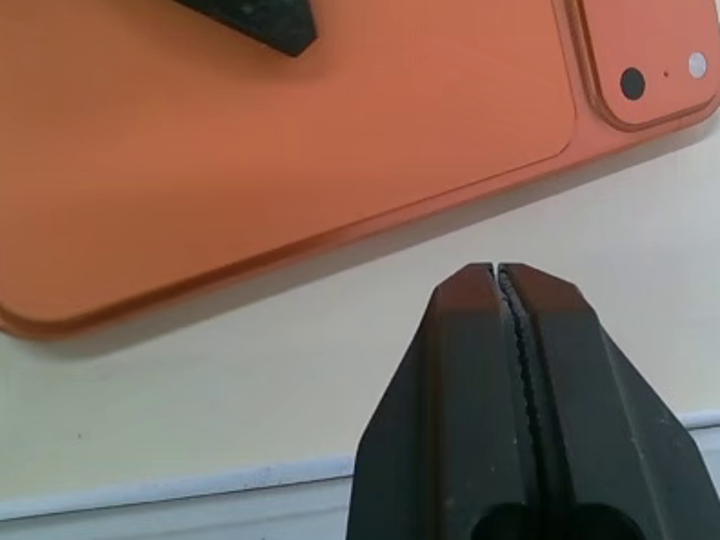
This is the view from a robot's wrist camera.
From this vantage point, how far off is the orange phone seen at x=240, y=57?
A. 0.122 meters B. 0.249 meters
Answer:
A
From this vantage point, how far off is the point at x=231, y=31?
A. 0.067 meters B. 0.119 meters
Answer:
B
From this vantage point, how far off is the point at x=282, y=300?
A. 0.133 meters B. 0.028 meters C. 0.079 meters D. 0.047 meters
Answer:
A
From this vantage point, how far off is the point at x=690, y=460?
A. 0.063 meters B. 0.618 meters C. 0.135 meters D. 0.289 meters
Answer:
A
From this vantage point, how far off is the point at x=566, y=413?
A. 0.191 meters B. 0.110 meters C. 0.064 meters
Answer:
C
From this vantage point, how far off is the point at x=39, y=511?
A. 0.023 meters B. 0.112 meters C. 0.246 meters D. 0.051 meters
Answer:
B
